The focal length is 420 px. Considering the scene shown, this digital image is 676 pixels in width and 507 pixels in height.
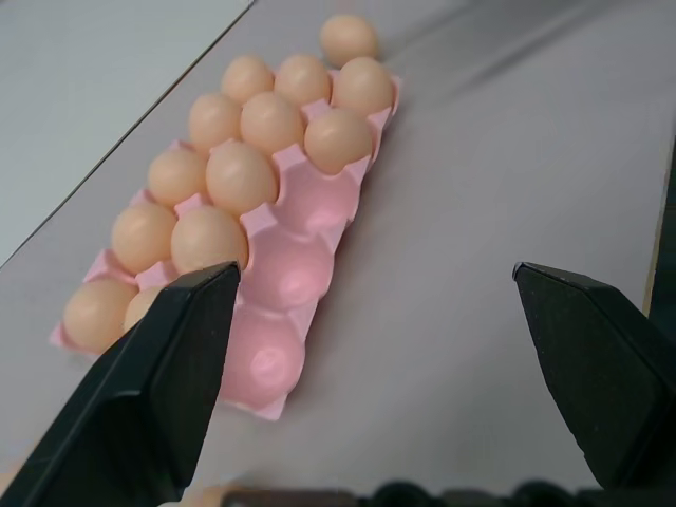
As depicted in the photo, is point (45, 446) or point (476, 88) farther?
point (476, 88)

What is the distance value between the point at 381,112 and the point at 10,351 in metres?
0.26

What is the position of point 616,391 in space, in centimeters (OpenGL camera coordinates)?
(4.6, -2.2, -6.8)

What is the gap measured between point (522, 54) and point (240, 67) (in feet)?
0.65

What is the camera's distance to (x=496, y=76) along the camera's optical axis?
286 millimetres

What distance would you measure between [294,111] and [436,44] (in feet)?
0.47

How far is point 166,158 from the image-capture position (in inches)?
9.32

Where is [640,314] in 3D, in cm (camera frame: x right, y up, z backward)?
(5.2, -1.0, -7.1)

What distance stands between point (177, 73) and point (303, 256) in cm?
25.9

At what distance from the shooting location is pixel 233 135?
0.26 metres

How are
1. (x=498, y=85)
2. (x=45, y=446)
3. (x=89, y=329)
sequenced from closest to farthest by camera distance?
(x=45, y=446)
(x=89, y=329)
(x=498, y=85)

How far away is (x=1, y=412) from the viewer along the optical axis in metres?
0.22

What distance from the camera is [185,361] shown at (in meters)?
0.07

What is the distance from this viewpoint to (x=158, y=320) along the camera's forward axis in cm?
6.8

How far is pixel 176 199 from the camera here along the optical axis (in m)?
0.23

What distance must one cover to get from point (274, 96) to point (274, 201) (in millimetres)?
68

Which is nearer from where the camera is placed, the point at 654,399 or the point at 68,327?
the point at 654,399

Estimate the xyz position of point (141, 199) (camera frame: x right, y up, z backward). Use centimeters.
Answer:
(-11.4, 3.3, -23.9)

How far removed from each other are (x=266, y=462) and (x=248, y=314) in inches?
2.58

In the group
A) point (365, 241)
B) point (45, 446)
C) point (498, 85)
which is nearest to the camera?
point (45, 446)

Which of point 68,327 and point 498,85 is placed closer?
point 68,327

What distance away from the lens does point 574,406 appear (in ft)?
0.26

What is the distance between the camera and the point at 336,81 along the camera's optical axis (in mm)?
266
